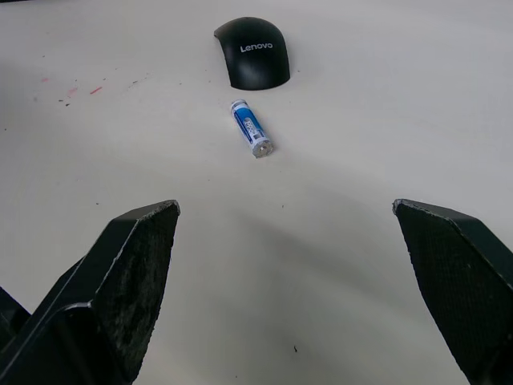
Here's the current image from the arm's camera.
What is the depth value of the battery @ (251, 128), in inches? -> 8.1 inches
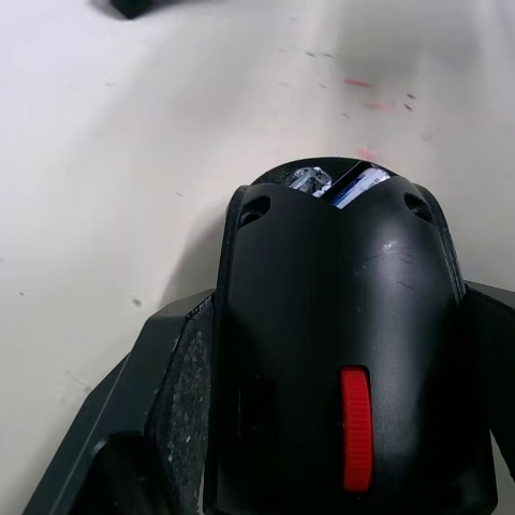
What is the depth value of the red wheel @ (353, 426), in inches? -> 2.7 inches
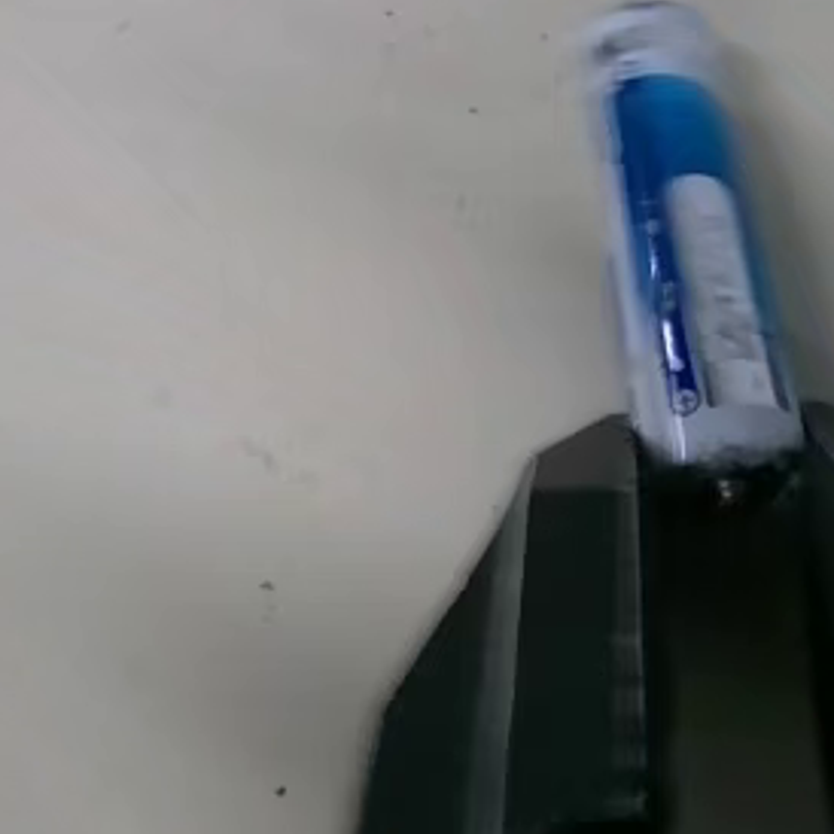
What is the depth value of the battery @ (689, 278), in inches? -> 3.8 inches
